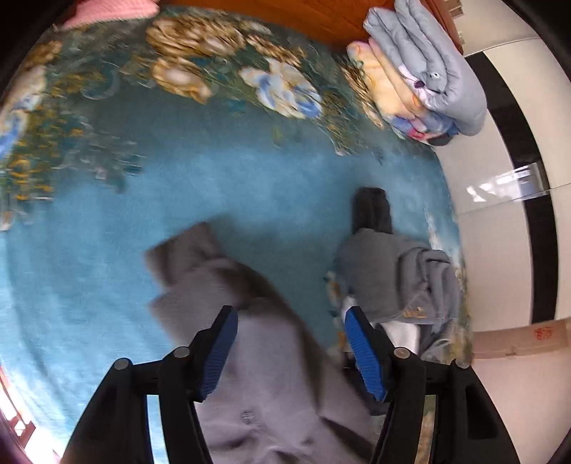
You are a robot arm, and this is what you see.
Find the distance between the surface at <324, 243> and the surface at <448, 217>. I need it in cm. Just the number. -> 96
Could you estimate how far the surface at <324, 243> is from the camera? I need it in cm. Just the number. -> 34
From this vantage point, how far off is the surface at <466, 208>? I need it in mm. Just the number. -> 1166
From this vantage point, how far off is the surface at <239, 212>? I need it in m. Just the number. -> 0.26
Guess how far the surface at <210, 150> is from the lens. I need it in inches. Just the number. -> 10
